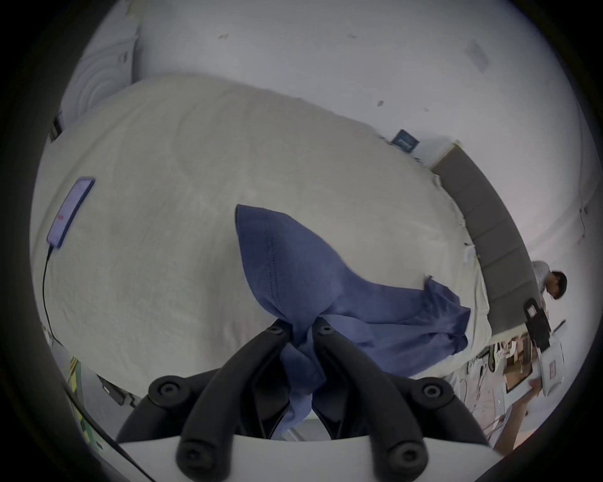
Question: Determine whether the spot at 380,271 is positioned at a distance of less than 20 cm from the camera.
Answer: Nope.

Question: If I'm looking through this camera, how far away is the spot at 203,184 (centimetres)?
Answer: 28.0 cm.

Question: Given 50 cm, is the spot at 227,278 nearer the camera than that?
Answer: Yep.

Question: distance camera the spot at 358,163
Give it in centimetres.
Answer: 53.2 cm.

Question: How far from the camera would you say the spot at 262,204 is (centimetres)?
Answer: 30.8 cm.

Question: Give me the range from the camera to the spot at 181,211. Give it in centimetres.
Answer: 24.1 cm.

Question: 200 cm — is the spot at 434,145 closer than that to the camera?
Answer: Yep.

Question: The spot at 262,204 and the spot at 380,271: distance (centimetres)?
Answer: 26.9 cm.

